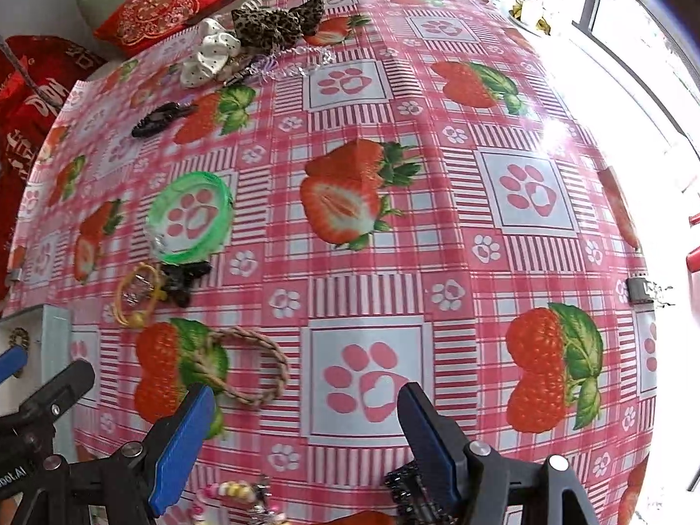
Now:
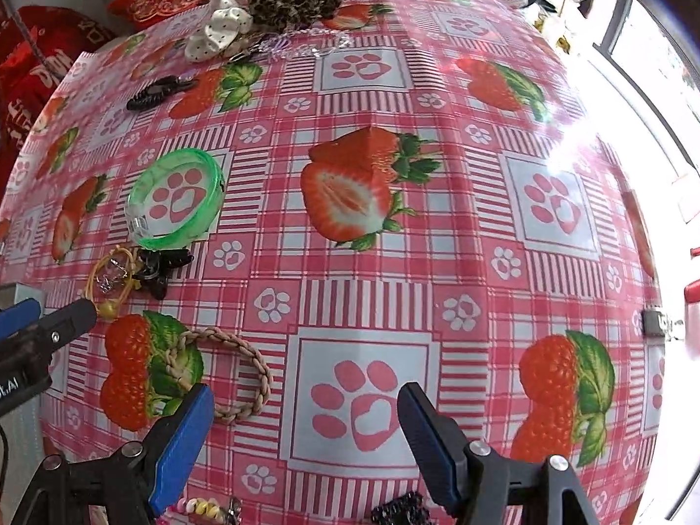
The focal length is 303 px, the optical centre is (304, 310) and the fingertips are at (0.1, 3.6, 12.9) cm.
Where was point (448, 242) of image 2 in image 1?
[432, 235]
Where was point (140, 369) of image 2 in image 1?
[170, 370]
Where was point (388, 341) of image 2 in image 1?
[386, 325]
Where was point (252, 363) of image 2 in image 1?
[271, 354]
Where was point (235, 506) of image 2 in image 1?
[263, 484]
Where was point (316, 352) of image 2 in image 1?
[326, 340]
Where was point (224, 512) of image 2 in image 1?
[254, 491]
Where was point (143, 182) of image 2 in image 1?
[158, 204]
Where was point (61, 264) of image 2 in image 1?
[85, 284]
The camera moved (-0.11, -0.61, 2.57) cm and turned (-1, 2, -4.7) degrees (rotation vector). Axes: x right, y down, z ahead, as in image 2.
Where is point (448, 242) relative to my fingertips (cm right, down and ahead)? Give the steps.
In image 1: (432, 235)
Lens distortion: too large to triangulate
Depth ≈ 14.5 cm
Right of the camera ≈ 7.6 cm
Down from the camera ≈ -3.6 cm
Offset = (right, down, depth) − fingertips = (7.6, -3.6, 14.5) − (0.1, 3.6, 12.9) = (7.5, -7.2, 1.6) cm
Would the fingertips close on that exact spot? no
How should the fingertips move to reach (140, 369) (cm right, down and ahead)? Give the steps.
In image 1: (170, 370)
Lens distortion: too large to triangulate
Depth ≈ 16.7 cm
Right of the camera ≈ -10.3 cm
Down from the camera ≈ 3.7 cm
Offset = (right, down, depth) − fingertips = (-10.3, 3.7, 16.7) − (0.1, 3.6, 12.9) = (-10.4, 0.1, 3.8) cm
Would the fingertips close on that exact spot? no
